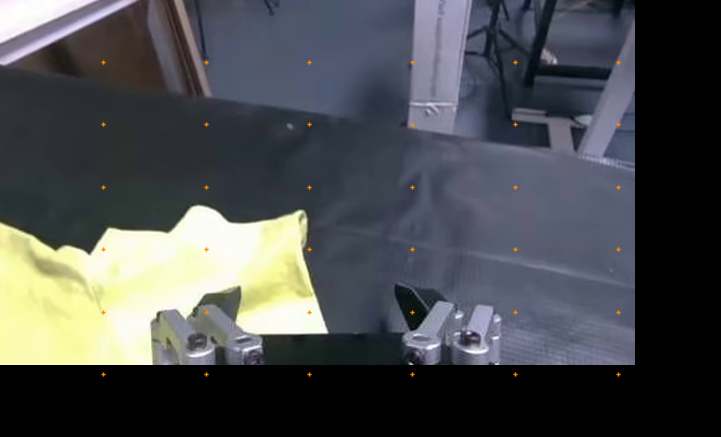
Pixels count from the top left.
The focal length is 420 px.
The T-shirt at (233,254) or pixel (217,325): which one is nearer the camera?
pixel (217,325)
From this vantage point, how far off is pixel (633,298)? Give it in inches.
9.3
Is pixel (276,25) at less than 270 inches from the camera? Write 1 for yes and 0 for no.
1
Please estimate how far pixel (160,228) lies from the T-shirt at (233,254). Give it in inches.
2.8
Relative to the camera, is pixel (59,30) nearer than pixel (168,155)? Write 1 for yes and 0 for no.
0
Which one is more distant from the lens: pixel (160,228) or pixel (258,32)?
pixel (258,32)
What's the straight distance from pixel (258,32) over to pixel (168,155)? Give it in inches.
101.5
